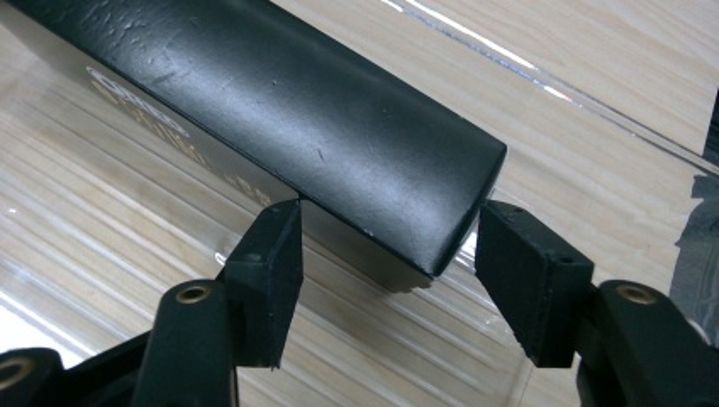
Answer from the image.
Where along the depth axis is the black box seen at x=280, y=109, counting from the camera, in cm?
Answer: 10.5
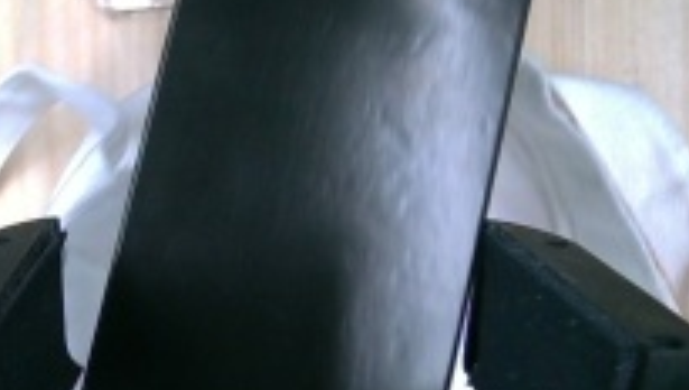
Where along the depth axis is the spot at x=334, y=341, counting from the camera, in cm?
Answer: 10.1
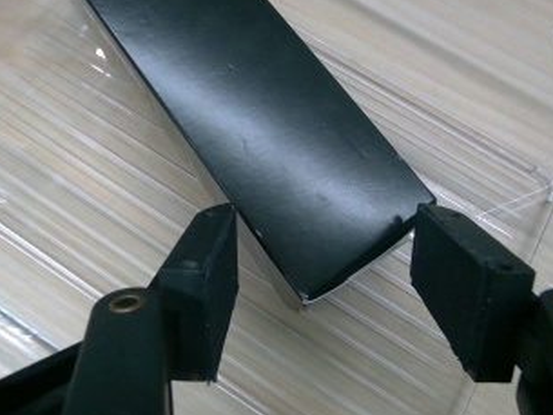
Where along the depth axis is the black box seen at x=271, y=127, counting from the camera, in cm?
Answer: 11.6
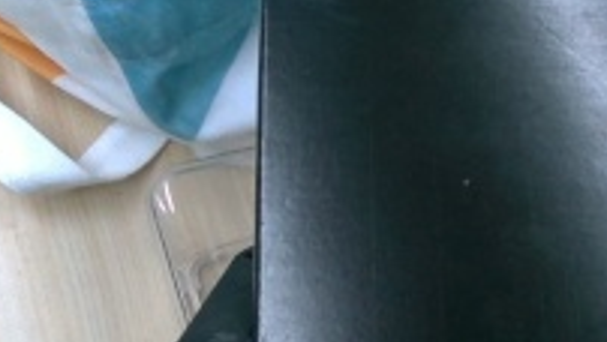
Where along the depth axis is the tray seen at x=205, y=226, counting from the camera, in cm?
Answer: 27.5
